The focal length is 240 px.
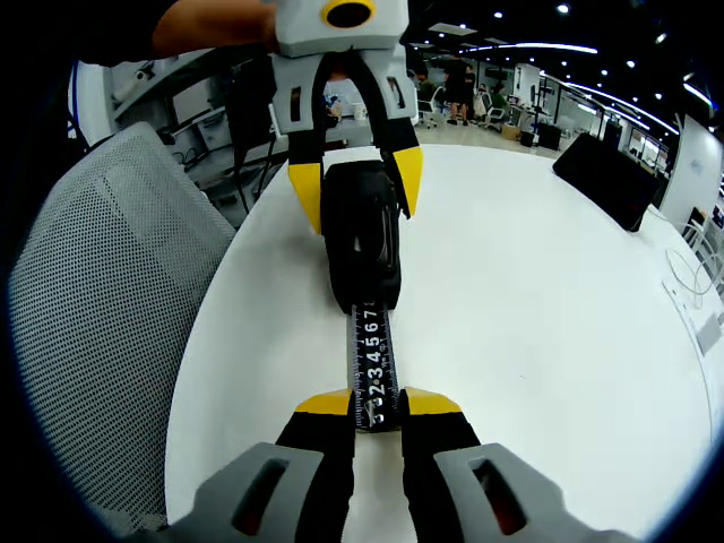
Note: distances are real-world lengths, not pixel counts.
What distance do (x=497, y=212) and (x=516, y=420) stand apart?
0.23m

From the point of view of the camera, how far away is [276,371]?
0.444 ft

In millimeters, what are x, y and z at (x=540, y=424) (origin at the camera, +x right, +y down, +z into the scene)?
(100, 87, 96)

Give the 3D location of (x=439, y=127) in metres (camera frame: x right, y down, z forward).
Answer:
(1.209, -2.689, 3.557)

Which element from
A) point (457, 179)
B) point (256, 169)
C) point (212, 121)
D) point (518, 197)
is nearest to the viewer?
point (518, 197)

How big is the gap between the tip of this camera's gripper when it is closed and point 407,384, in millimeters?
17

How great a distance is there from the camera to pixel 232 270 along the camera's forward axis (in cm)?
20.4

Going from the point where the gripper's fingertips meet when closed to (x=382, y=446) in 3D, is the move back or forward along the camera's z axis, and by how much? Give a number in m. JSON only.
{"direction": "back", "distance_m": 0.022}

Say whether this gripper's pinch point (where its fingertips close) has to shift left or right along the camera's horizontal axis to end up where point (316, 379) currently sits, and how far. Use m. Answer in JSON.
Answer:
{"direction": "left", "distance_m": 0.037}

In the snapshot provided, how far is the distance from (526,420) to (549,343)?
6.0cm

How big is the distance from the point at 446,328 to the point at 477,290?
0.04 meters

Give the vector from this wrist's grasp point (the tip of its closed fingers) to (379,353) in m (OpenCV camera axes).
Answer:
(0.001, -0.019, 0.007)

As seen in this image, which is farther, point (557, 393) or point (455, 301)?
point (455, 301)

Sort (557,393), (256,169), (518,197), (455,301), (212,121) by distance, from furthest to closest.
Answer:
(256,169) > (212,121) > (518,197) > (455,301) > (557,393)

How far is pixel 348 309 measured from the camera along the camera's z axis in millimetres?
155

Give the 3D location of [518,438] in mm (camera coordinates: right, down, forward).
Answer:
(83, 90, 94)

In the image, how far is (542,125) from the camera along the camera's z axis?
3.02 meters

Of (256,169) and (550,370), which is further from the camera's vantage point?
(256,169)

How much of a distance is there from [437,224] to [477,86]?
504.4 cm

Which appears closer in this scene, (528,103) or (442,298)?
(442,298)

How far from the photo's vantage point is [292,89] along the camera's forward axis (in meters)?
0.11

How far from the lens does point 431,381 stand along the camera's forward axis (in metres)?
0.13

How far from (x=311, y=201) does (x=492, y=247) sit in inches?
6.50

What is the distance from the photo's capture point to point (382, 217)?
0.12 meters

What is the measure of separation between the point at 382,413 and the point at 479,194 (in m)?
0.28

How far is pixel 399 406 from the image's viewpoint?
107 millimetres

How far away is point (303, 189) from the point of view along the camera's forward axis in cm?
13.6
